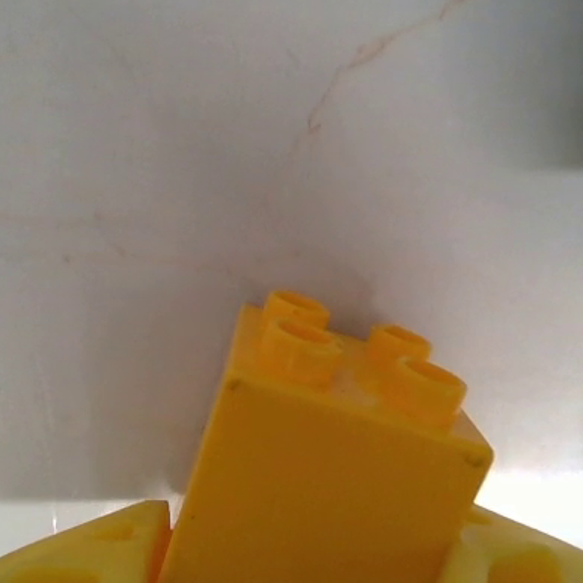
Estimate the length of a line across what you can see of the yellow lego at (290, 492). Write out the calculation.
Actual size ≈ 3.2 cm
Endpoints: (197, 464), (450, 542)
Size in pixels = √((450 − 197)² + (542 − 464)²) = 265 px
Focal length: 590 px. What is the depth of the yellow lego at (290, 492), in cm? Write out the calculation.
Distance from the camera = focal length × actual size ÷ size in pixels = 590 × 3.2 ÷ 265 = 7.1 cm
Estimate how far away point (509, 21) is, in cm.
8.7
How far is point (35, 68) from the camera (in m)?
0.086
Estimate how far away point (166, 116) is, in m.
0.089
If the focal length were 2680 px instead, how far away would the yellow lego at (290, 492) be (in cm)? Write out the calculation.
Distance from the camera = focal length × actual size ÷ size in pixels = 2680 × 3.2 ÷ 265 = 32.4 cm
